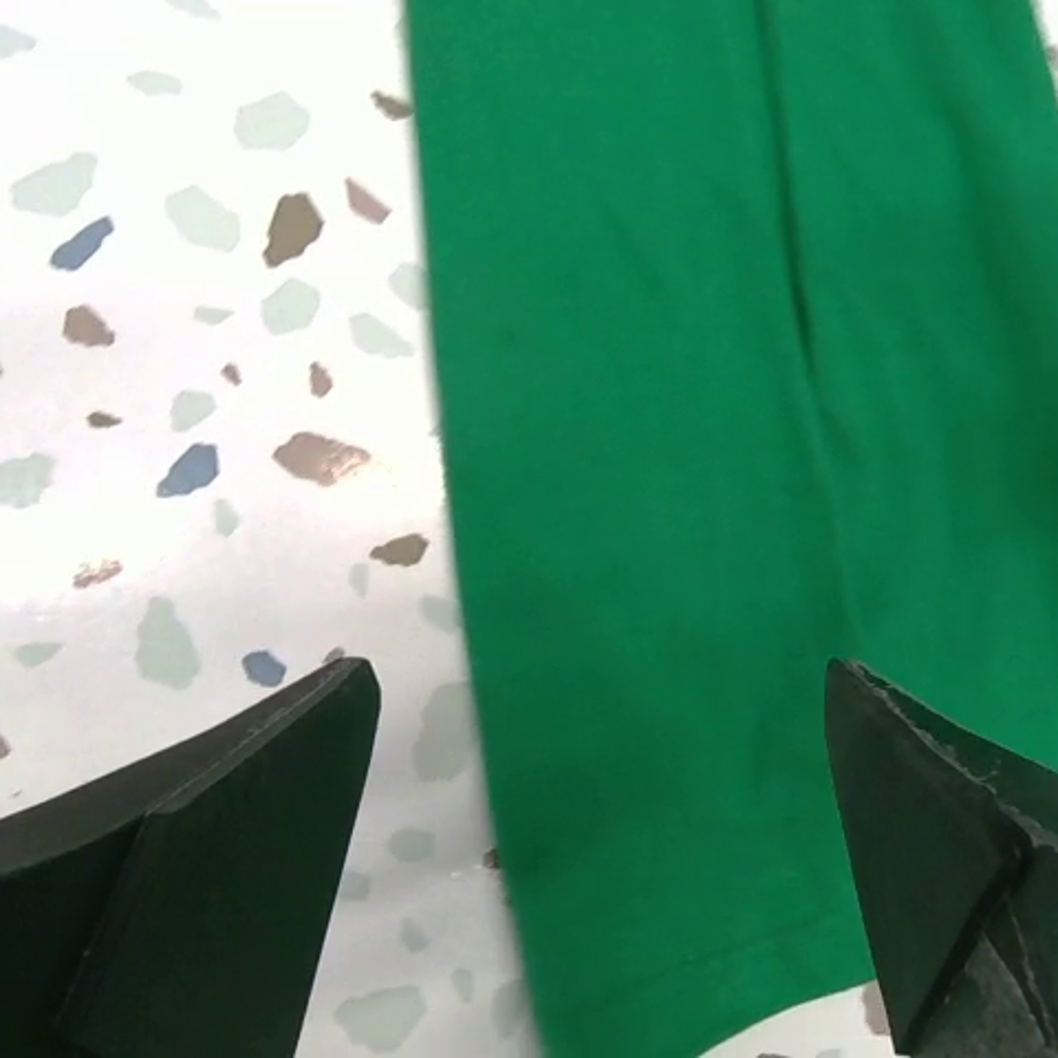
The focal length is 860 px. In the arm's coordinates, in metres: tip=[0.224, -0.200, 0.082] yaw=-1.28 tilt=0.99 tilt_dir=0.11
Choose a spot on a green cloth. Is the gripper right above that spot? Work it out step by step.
Green cloth: pixel (774, 424)
Going straight down, the gripper lands at: (528, 667)
Error right in the picture ≈ 0.068 m
Error up in the picture ≈ 0.068 m
Picture right, in the arm's axes = (cos(yaw), sin(yaw)) = (cos(-1.28), sin(-1.28)) = (0.287, -0.958)
Picture up, in the arm's axes = (-sin(yaw), cos(yaw)) = (0.958, 0.287)
Move = error right · picture right + error up · picture up = 0.068 · (0.287, -0.958) + 0.068 · (0.958, 0.287) = (0.085, -0.046) m
New position = tip + move = (0.224, -0.200) + (0.085, -0.046) = (0.309, -0.246) m
Distance to move = √(0.085² + (-0.046)²) = 0.097 m
Lined up (within 0.02 m)? 0.097 ≥ 0.02, so no
